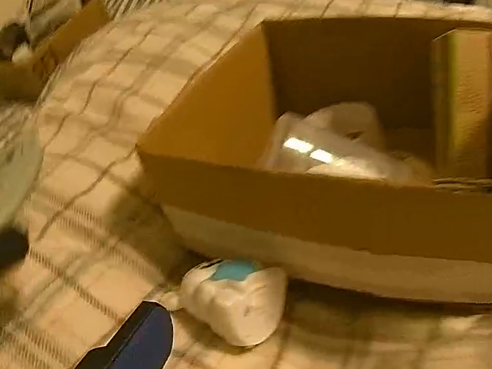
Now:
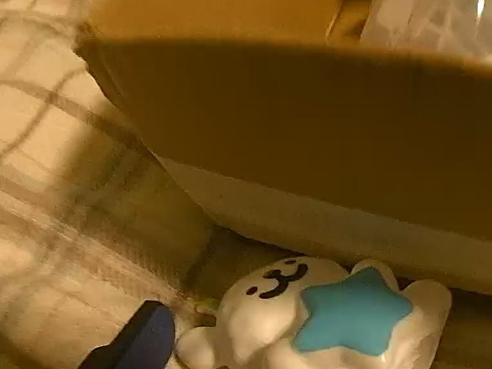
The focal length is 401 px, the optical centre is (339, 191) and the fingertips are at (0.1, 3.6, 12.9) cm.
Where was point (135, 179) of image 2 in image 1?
[148, 220]
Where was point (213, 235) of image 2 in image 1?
[185, 254]
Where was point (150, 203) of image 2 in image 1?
[155, 233]
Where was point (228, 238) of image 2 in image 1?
[191, 255]
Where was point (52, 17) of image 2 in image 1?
[100, 122]
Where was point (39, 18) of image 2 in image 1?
[91, 121]
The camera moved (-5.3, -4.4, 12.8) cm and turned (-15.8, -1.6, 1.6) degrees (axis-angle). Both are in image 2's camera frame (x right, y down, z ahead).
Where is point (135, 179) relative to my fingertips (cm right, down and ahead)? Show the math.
Match in image 1: (148, 220)
Lens distortion: too large to triangulate
Depth by eye ≈ 13.6 cm
Right of the camera ≈ -7.7 cm
Down from the camera ≈ -0.4 cm
From the fingertips = (right, down, depth) − fingertips = (-7.7, -0.4, 13.6) − (0.1, 3.6, 12.9) = (-7.8, -4.0, 0.7) cm
Is that point where the fingertips would close? no
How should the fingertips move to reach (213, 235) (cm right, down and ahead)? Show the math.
Match in image 1: (185, 254)
Lens distortion: significant, but it mostly cancels in the depth
Without the rotation = (185, 254) rotated by (15.8, 1.6, -1.6) degrees = (199, 147)
Shift in y = 147 − 235 = -88 px
Pixels from centre = 147 − 191 = -44 px
Depth = (focal length × move down − pixels from centre × move ahead) ÷ shift = (401 × (-4.4) − (-44) × 12.8) ÷ (-88) = (-1764.4 − (-563.2)) ÷ (-88) = -1201.2 ÷ (-88) = 13.7 cm
Right of the camera ≈ -4.5 cm
Down from the camera ≈ 1.6 cm
From the fingertips = (right, down, depth) − fingertips = (-4.5, 1.6, 13.7) − (0.1, 3.6, 12.9) = (-4.6, -2.0, 0.8) cm
Is that point where the fingertips would close? no
